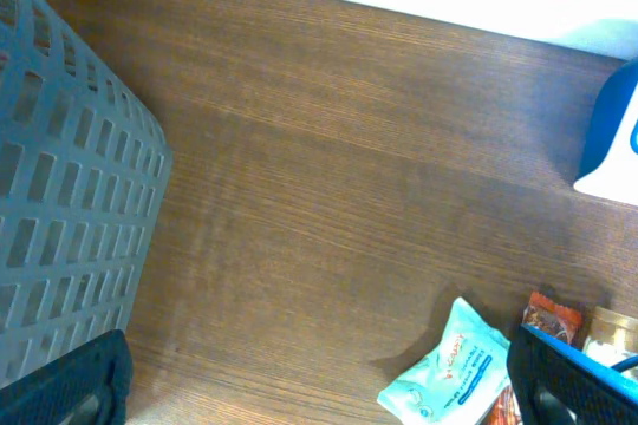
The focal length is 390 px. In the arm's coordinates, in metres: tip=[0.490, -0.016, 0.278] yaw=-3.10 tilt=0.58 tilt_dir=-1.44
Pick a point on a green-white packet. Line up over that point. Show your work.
Green-white packet: at (446, 390)
Spot straight below the gripper: (337, 283)
Offset right in the picture ≈ 0.098 m
Offset up in the picture ≈ -0.093 m
Picture right, in the arm's axes = (cos(yaw), sin(yaw)) = (cos(-3.10), sin(-3.10)) = (-0.999, -0.042)
Picture up, in the arm's axes = (-sin(yaw), cos(yaw)) = (0.042, -0.999)
Move = offset right × picture right + offset up × picture up = 0.098 × (-0.999, -0.042) + (-0.093) × (0.042, -0.999) = (-0.102, 0.089) m
New position = tip + move = (0.490, -0.016) + (-0.102, 0.089) = (0.388, 0.073) m
Distance to move = √((-0.102)² + 0.089²) = 0.135 m
Lined up already (within 0.02 m)? 0.135 ≥ 0.02, so no
